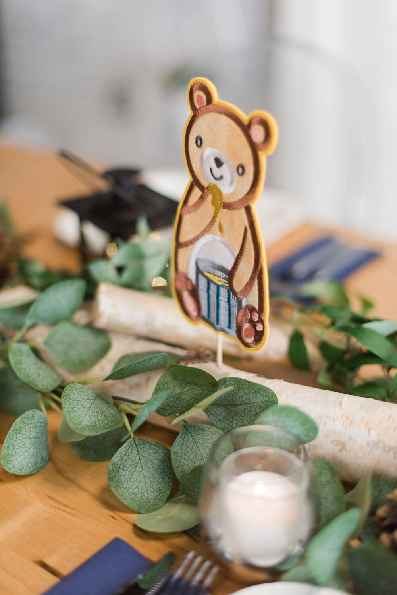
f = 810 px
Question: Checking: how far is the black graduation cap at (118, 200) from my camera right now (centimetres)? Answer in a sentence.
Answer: In this image, the depth of the black graduation cap at (118, 200) is roughly 62.6 centimetres.

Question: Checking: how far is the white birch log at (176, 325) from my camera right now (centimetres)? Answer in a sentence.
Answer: In this image, the depth of the white birch log at (176, 325) is roughly 51.6 centimetres.

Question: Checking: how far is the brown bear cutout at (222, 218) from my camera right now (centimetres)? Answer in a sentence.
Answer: In this image, the depth of the brown bear cutout at (222, 218) is roughly 42.2 centimetres.

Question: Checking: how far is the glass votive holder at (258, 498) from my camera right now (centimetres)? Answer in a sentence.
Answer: In this image, the depth of the glass votive holder at (258, 498) is roughly 34.8 centimetres.

